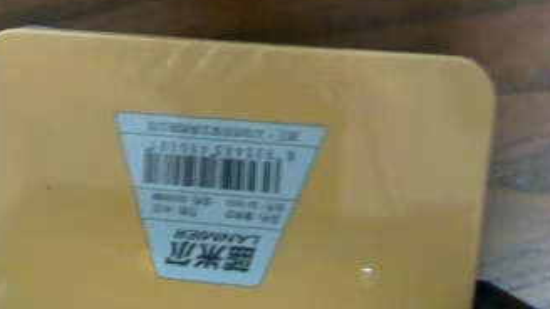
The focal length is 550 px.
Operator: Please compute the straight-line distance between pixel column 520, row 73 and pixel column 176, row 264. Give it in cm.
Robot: roughly 6.5cm
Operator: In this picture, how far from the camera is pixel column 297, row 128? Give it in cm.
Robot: roughly 8.2cm
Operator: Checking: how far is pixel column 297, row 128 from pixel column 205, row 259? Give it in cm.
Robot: roughly 2.4cm
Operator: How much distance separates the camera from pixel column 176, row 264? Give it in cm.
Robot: roughly 8.3cm
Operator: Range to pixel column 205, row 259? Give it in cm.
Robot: roughly 8.3cm
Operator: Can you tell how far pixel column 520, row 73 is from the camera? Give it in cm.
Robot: roughly 9.7cm
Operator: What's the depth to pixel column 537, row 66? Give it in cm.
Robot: roughly 9.7cm
